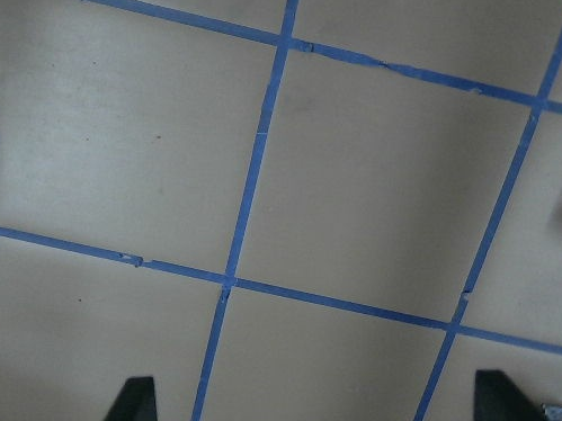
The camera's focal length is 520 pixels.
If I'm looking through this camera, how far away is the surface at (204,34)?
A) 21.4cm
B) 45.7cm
B
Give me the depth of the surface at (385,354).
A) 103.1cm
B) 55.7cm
B
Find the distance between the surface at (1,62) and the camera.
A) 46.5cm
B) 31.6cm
A
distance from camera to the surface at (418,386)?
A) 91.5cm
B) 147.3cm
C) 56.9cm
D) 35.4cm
C
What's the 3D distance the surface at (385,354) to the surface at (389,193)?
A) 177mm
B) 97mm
A
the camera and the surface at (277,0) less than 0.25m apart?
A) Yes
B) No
B
